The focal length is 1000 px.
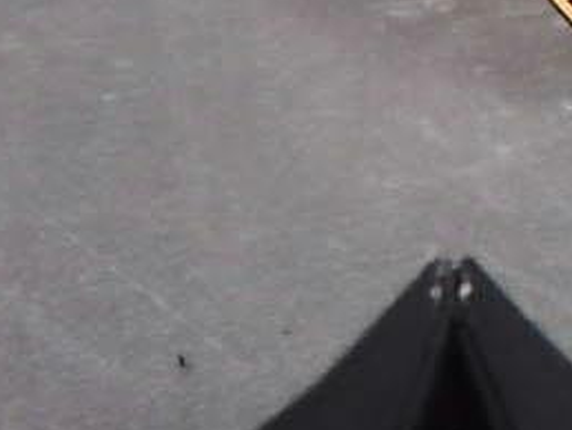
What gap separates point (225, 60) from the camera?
397 mm

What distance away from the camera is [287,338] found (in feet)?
0.93

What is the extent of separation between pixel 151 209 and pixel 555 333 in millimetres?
131

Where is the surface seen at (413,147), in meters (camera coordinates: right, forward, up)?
(0.044, 0.348, 0.023)

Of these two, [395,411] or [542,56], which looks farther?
[542,56]

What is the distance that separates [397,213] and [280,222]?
0.121 ft

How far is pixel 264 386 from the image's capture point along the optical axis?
0.895 ft

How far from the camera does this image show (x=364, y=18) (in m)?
0.42

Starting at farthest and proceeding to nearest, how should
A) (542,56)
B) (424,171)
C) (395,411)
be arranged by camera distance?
(542,56) > (424,171) > (395,411)

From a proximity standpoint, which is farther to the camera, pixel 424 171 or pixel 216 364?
pixel 424 171

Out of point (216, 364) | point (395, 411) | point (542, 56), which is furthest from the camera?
point (542, 56)

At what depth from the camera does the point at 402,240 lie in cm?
31.2

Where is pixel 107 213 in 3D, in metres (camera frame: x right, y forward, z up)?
(-0.055, 0.330, 0.001)

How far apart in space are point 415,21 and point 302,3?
51mm

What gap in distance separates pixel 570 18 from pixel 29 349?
252mm

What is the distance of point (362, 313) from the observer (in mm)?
290

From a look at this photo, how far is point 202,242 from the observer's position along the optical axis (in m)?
0.32

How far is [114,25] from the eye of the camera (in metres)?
0.42

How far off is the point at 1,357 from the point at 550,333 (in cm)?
14.6

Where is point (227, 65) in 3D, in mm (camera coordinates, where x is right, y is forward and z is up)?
(-23, 394, 58)

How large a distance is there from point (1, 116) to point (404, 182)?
14.5 cm

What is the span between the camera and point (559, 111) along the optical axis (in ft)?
1.18

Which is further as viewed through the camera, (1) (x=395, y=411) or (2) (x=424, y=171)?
(2) (x=424, y=171)
